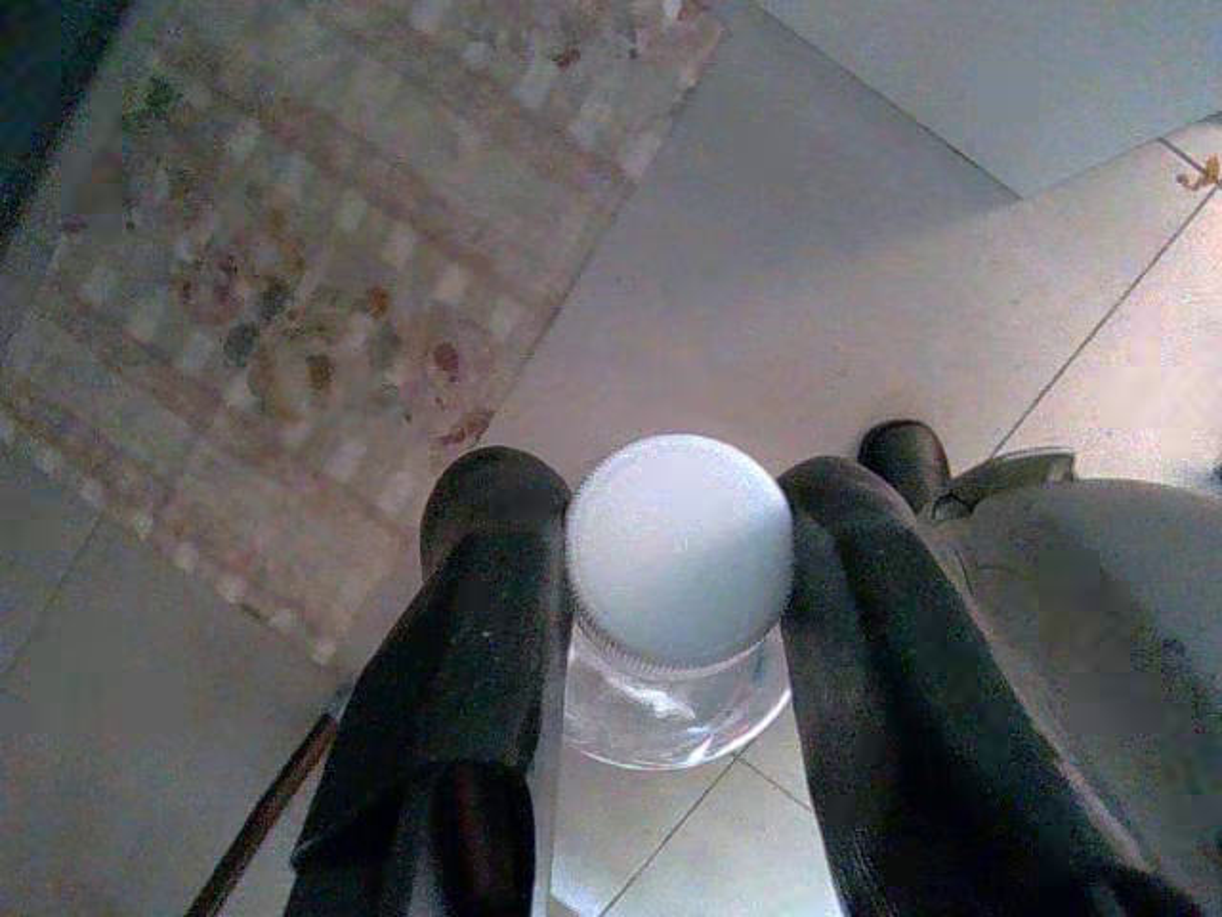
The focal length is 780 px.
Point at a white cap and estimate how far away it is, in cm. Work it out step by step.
Position in the image: (680, 556)
Opposite edges: (679, 436), (679, 667)
Span in the image = 667 - 436 = 231 px
Actual span ≈ 2.6 cm
Depth = focal length · actual span / span in the image = 780 · 2.6 / 231 = 8.8 cm
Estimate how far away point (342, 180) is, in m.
0.66
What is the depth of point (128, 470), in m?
0.72
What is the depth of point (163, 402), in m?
0.71
